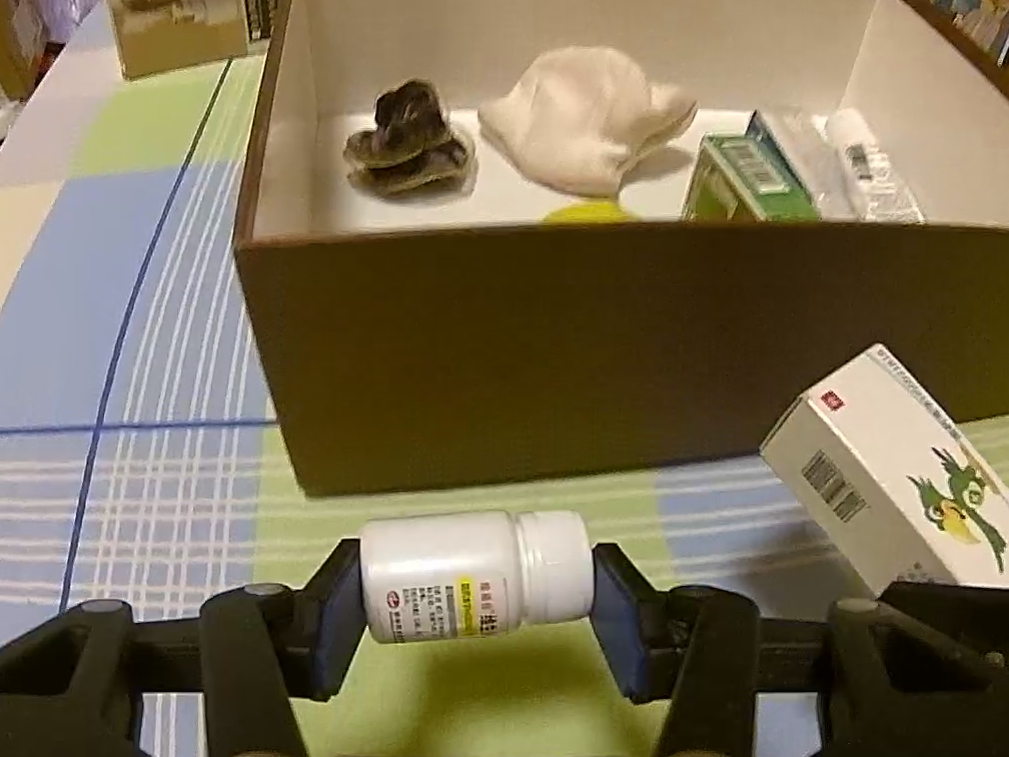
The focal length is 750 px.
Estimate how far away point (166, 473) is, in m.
0.267
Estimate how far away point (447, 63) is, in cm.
39.0
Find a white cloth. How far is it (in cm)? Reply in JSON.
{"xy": [582, 113], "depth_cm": 36.3}
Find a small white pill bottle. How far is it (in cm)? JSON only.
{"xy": [437, 574], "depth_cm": 14.1}
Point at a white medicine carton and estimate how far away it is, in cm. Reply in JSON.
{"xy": [877, 461], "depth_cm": 15.6}
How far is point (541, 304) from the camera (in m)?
0.199
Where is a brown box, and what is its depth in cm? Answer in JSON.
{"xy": [437, 339], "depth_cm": 20.5}
